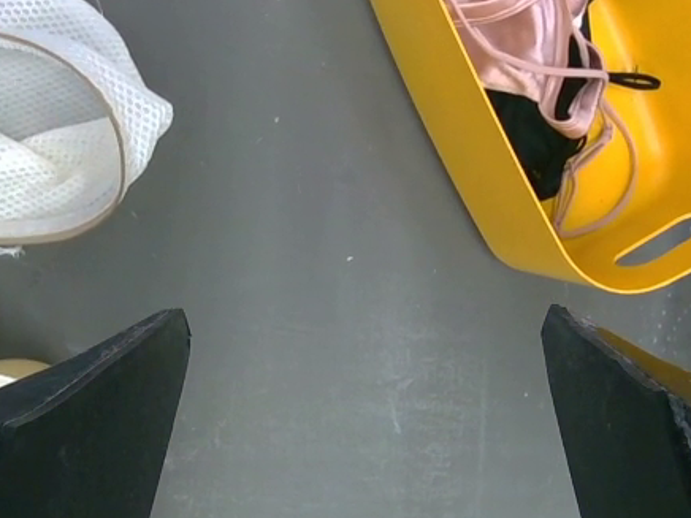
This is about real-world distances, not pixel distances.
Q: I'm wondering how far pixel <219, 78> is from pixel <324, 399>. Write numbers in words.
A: Twenty-three centimetres
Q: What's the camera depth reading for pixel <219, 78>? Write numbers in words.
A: Forty-one centimetres
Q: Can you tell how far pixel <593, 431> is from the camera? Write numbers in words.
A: Eleven centimetres
